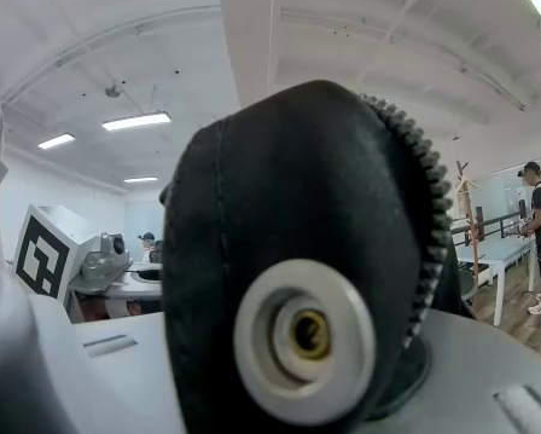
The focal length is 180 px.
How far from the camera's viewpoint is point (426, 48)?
1.230 m

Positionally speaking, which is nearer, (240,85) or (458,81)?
(240,85)

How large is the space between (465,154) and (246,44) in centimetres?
665.4

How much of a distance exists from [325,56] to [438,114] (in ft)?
11.269

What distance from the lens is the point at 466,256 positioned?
55.23 inches

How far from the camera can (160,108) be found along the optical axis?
3.188 meters

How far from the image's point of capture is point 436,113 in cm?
279.6

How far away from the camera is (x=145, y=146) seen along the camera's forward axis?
474.3 centimetres

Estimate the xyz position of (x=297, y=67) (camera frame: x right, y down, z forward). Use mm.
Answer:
(320, -2208, 2160)

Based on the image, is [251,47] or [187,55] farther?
[187,55]

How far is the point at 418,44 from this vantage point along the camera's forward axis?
1.210 metres

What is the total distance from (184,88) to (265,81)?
270.1 cm

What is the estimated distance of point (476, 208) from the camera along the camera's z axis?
3585mm

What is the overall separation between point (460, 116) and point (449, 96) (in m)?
1.076

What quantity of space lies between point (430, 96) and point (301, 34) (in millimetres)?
2991

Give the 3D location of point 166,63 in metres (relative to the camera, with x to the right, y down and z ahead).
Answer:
(-1.695, -2.207, 2.086)

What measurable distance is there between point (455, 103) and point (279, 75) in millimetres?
4001

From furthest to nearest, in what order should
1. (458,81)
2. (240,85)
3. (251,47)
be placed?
(458,81)
(240,85)
(251,47)

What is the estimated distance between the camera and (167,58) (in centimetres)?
199.7

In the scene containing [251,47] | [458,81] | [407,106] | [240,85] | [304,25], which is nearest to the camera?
[251,47]

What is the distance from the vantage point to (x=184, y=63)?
2151 mm

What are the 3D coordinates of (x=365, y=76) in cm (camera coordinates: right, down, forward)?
(148.5, -230.3, 220.6)

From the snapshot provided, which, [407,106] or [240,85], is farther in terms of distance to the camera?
[407,106]
